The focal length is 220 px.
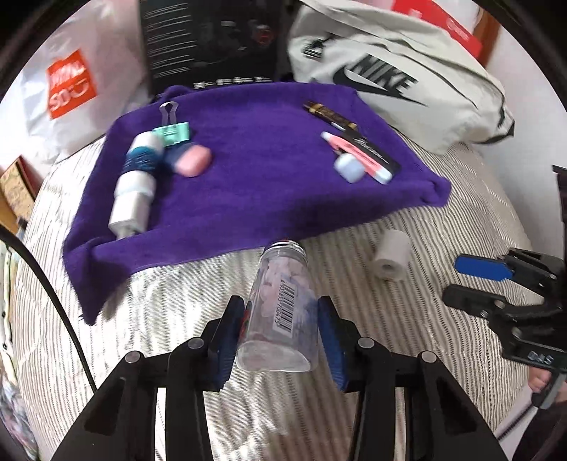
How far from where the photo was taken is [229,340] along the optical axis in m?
0.08

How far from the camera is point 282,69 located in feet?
1.00

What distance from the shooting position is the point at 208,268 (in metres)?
0.16

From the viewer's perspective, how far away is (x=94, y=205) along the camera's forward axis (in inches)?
5.40

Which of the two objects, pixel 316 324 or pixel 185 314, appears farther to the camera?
pixel 185 314

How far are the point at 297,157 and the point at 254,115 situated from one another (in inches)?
3.91

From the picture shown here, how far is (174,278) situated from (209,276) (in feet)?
0.10

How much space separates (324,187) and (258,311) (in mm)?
142

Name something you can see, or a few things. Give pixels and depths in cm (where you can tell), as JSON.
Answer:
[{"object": "black cable", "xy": [46, 283]}, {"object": "pink highlighter", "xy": [358, 157], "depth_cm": 20.6}, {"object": "white cap", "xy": [391, 260], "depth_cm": 14.5}, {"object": "blue-white bottle", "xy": [136, 170], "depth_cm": 14.8}, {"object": "white shopping bag", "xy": [71, 84]}, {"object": "black box", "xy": [212, 42]}]

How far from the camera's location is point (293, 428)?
4.32 inches

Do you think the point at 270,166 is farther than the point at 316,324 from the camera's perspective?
Yes

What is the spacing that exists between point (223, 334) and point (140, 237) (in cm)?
9.2

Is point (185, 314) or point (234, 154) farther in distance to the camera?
point (234, 154)

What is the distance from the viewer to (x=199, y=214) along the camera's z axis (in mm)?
172

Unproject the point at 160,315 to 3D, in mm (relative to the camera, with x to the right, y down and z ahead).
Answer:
(-90, 51, 139)

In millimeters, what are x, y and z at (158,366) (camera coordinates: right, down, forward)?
(-48, 48, 67)

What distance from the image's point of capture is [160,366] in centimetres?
6.7

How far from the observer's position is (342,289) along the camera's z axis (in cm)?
15.9
